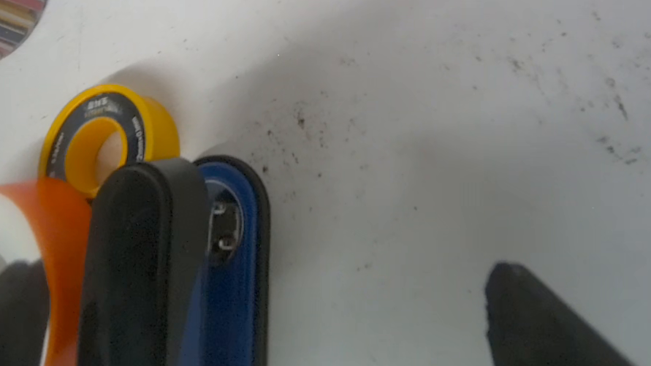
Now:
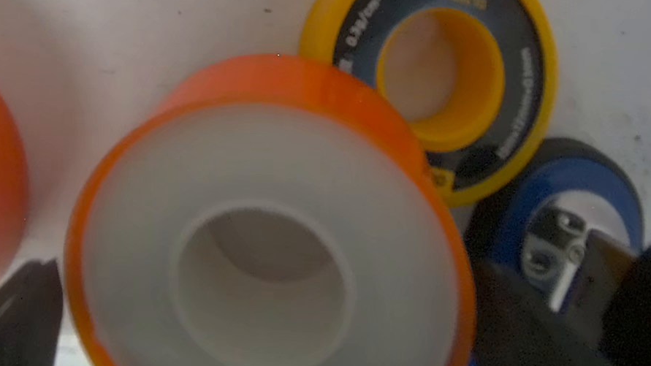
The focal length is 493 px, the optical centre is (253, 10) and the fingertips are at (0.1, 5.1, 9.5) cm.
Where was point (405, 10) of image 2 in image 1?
[73, 132]
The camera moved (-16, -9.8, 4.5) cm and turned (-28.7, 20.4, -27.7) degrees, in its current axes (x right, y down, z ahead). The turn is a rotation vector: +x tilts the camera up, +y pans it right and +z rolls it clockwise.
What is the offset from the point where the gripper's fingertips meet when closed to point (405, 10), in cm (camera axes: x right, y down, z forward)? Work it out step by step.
Match in image 1: (73, 132)
Lens distortion: small
Without the rotation = (73, 132) rotated by (28.7, -20.4, 27.7) degrees = (-164, -298)
Shift in x = -164 - 405 = -569 px
Pixels from centre = -164 - 253 = -417 px
Depth = (focal length * move right - pixels from centre * move ahead) / shift = (493 * (-16) - (-417) * 4.5) / (-569) = (-7888 - (-1876.5)) / (-569) = -6011.5 / (-569) = 10.6 cm
Right of the camera = (x - centre x) * depth / focal length = (405 - 253) * 10.6 / 493 = 3.3 cm
Down from the camera = (y - centre y) * depth / focal length = (10 - 10) * 10.6 / 493 = 0.0 cm
Offset = (right, down, depth) - fingertips = (3.3, 0.0, 10.6) - (0.1, 5.1, 9.5) = (3.2, -5.1, 1.1) cm
Between the fingers? no
